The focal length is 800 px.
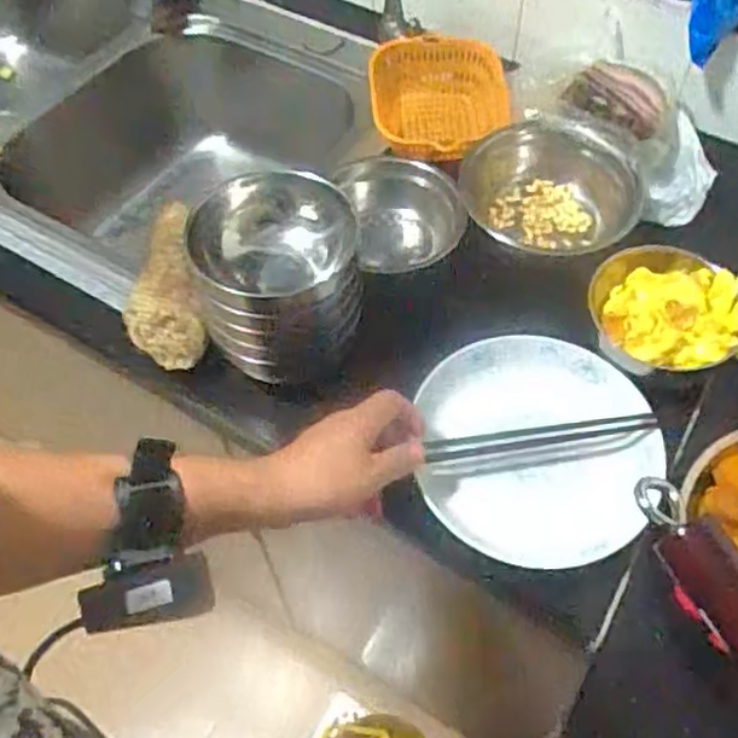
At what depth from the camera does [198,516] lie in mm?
504

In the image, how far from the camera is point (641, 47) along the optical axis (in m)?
0.818

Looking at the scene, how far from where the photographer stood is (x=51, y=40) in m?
1.194

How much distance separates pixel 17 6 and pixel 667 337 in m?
1.076

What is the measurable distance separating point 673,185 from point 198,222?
1.554 feet

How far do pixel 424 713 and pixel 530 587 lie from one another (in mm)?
801

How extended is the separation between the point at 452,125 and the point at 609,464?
18.74 inches

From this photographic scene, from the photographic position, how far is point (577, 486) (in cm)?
63.1

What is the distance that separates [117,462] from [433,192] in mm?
446

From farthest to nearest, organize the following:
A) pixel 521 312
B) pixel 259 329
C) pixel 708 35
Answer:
pixel 708 35 > pixel 521 312 > pixel 259 329

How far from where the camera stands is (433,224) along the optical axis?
0.785 meters

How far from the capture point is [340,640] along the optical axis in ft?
4.302

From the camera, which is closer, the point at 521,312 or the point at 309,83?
the point at 521,312

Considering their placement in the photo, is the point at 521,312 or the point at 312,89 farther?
the point at 312,89

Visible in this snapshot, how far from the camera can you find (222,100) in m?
1.104

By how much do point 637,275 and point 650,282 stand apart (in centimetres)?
1.3

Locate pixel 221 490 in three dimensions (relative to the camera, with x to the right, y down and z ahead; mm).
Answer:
(-90, 74, 501)

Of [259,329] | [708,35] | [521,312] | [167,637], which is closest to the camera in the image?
[259,329]

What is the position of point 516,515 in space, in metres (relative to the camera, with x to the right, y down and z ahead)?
(0.117, 0.115, 0.636)

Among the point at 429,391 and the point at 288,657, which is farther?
the point at 288,657

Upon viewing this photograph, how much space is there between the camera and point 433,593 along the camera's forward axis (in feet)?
4.144

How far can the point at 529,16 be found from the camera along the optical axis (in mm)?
882

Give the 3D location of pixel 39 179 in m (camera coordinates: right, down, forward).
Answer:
(-0.551, -0.319, 1.345)
